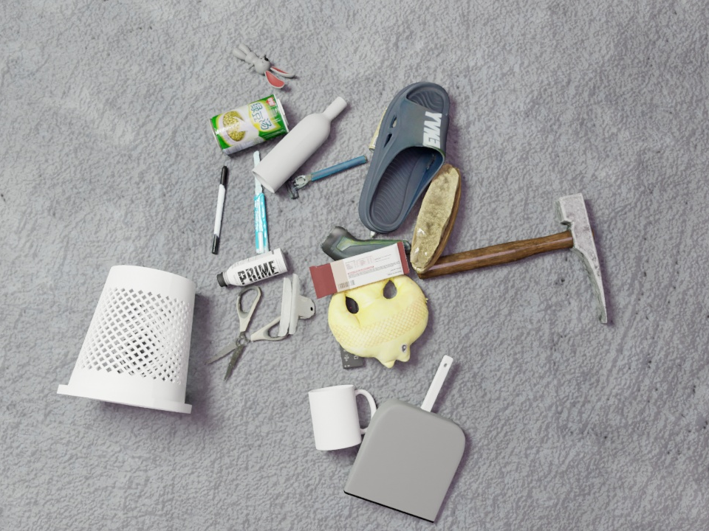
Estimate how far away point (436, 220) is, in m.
1.095
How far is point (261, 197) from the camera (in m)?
1.136
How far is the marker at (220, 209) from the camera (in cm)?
114.5
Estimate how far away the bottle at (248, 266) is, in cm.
112.1
